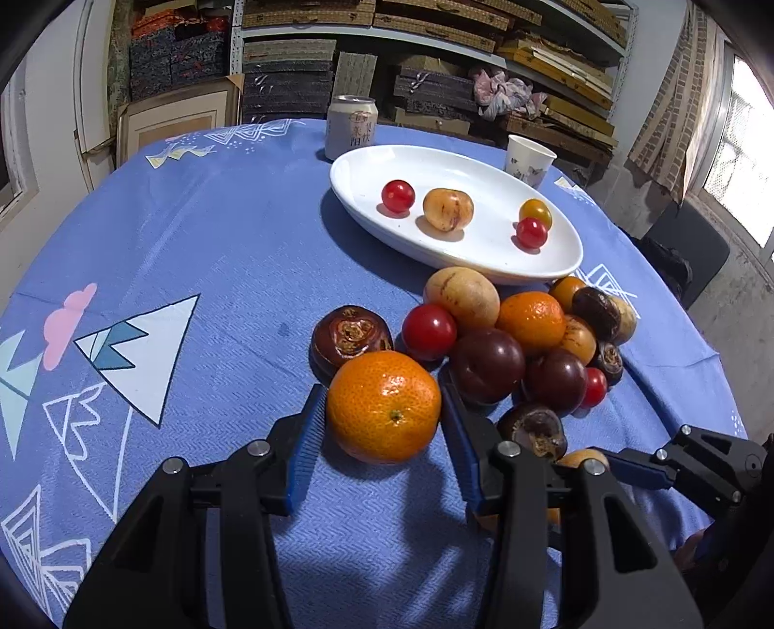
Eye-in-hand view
Tell which is farther away: the tablecloth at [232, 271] or the cup. Answer: the cup
Can I get the width of one of the cherry tomatoes? No need to be exact. Answer: approximately 30 mm
How far does the camera sit from the orange? No need to be exact. Answer: approximately 99 mm
